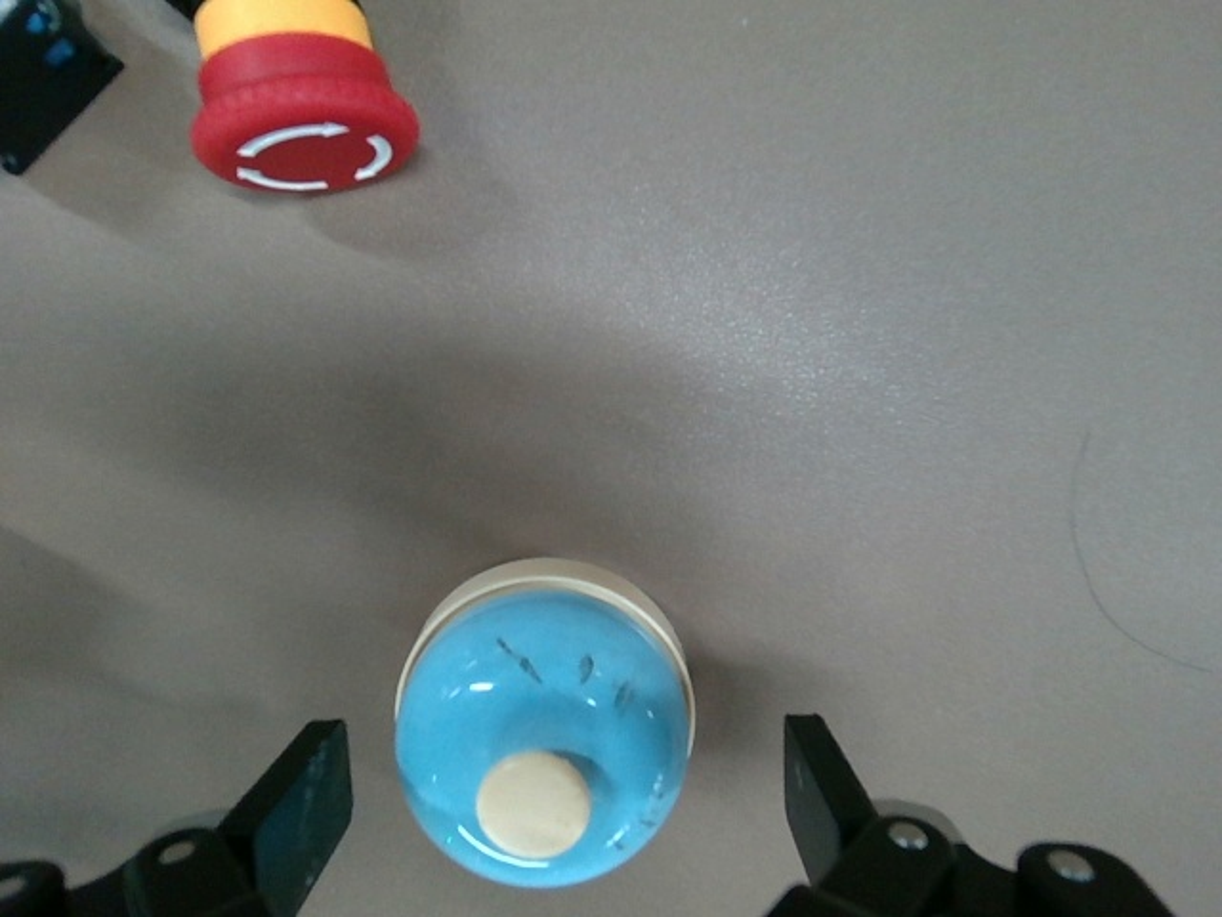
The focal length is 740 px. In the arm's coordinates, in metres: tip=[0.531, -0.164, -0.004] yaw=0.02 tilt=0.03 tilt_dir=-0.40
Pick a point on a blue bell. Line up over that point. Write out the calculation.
Blue bell: at (545, 746)
Going straight down, the gripper lands at: (566, 730)
Gap right in the image ≈ -0.003 m
Gap up in the image ≈ 0.015 m, ignoring height (the point only appears below the landing spot because of the viewpoint)
Image right, in the arm's axes = (cos(yaw), sin(yaw)) = (cos(0.02), sin(0.02)) = (1.000, 0.020)
Image up, in the arm's axes = (-sin(yaw), cos(yaw)) = (-0.020, 1.000)
Move = gap right × image right + gap up × image up = -0.003 × (1.000, 0.020) + 0.015 × (-0.020, 1.000) = (-0.003, 0.015) m
New position = tip + move = (0.531, -0.164) + (-0.003, 0.015) = (0.528, -0.149) m
Distance to move = √((-0.003)² + 0.015²) = 0.015 m
Lined up already (within 0.02 m)? 0.015 < 0.02, so yes
